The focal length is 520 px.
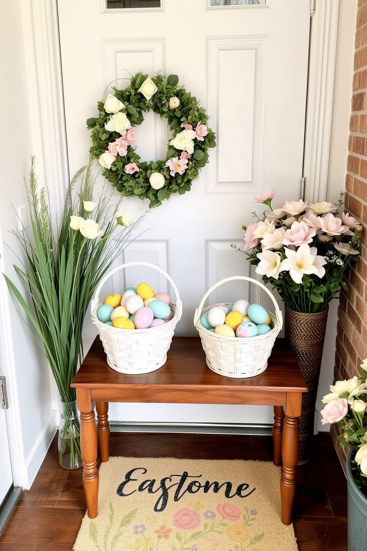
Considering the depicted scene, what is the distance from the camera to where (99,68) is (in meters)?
2.24

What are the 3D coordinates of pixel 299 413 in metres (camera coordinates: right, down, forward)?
(0.42, 0.50, 1.90)

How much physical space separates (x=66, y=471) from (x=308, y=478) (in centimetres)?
106

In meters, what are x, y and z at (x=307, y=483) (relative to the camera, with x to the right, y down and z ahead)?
(0.53, 0.89, 2.24)

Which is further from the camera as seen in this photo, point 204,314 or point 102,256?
point 102,256

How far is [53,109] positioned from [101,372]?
3.77 ft

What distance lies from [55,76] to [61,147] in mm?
298

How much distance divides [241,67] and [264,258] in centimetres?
84

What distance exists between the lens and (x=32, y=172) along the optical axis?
6.79 feet

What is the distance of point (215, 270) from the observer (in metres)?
2.43

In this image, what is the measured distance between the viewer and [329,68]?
2158 millimetres

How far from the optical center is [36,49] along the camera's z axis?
2211 millimetres

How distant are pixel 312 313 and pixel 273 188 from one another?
59 centimetres

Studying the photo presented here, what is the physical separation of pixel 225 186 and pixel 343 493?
4.59 feet

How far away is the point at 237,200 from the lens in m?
2.35

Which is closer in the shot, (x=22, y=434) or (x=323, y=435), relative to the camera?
(x=22, y=434)

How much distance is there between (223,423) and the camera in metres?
2.61

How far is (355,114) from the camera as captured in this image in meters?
2.12

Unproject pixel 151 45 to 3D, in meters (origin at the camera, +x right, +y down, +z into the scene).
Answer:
(-0.14, -0.97, 2.20)

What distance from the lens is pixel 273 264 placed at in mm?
1984
